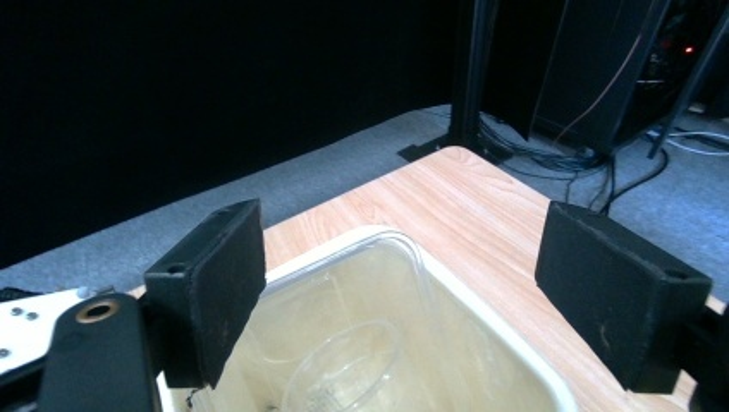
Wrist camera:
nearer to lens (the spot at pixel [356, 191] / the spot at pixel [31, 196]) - The spot at pixel [356, 191].
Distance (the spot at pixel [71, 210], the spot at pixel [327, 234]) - 1.061 m.
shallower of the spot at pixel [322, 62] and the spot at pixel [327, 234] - The spot at pixel [327, 234].
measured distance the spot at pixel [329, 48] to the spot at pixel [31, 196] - 0.969 m.
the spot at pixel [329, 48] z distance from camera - 1.220 m.
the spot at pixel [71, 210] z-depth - 1.110 m.
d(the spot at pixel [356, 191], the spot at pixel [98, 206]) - 1.027 m.
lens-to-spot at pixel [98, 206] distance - 1.143 m.
